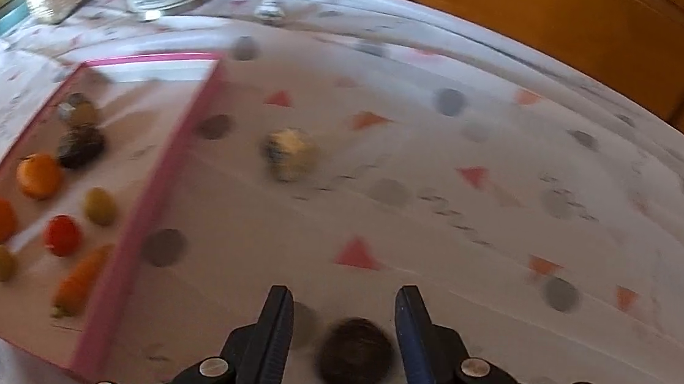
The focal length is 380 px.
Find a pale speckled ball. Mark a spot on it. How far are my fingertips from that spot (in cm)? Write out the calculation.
Where the fingertips would meet: pixel (346, 298), depth ≈ 12.9 cm
Pale speckled ball: pixel (289, 153), depth ≈ 26.7 cm
Ahead = object depth − fingertip depth = 26.7 − 12.9 = 13.8 cm
Right of the fingertips ≈ -3.9 cm
Down from the fingertips ≈ -6.6 cm
Total distance = √(ahead² + right² + down²) = √(13.8² + (-3.9)² + (-6.6)²) = 15.8 cm
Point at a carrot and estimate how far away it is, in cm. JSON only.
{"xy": [82, 273], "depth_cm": 20.6}
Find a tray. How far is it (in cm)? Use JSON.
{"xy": [167, 167], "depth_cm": 26.2}
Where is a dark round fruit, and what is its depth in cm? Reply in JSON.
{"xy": [354, 356], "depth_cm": 18.6}
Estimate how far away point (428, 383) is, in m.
0.07
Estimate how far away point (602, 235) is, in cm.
27.3
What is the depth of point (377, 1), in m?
0.45
